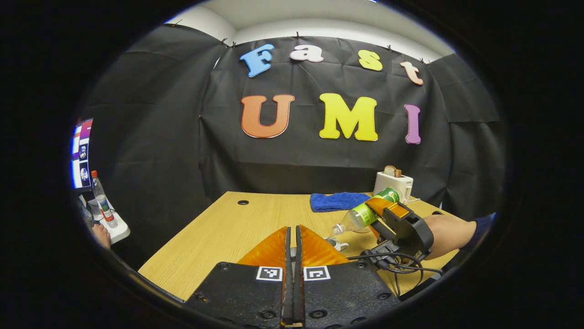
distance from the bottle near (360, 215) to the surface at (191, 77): 106.7 centimeters
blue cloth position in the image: (336, 201)
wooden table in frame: YES
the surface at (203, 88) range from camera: 67.1 centimeters
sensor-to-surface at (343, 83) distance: 69.9 centimeters
